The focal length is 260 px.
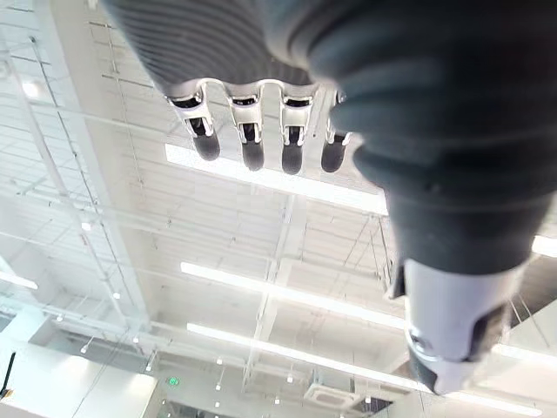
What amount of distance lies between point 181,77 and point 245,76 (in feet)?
0.06

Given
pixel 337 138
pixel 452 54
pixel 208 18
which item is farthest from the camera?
pixel 337 138

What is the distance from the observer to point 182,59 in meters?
0.07

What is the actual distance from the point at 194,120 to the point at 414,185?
0.11 m

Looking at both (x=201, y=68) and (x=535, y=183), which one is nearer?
(x=535, y=183)

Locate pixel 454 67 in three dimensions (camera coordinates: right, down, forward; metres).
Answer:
(0.026, -0.023, 0.041)

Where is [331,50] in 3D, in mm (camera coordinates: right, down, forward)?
(9, -32, 50)

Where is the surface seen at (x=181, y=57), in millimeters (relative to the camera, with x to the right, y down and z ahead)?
(-28, -43, 71)

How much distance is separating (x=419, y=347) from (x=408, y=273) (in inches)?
0.85

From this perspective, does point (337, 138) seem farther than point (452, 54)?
Yes

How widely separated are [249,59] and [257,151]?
0.329 ft

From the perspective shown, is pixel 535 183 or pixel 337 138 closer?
pixel 535 183

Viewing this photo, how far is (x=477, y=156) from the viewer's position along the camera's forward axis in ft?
0.14

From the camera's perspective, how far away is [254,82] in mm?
89

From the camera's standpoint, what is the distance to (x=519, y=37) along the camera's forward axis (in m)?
0.04

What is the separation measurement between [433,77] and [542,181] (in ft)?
0.08

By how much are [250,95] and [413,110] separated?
7.4cm

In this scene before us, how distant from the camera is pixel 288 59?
0.06 metres

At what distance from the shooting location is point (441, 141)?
1.79 inches

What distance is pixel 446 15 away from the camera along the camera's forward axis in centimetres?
3.8

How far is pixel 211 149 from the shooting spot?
162mm

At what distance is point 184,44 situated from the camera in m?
0.07

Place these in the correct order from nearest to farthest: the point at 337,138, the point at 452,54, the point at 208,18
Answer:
1. the point at 452,54
2. the point at 208,18
3. the point at 337,138
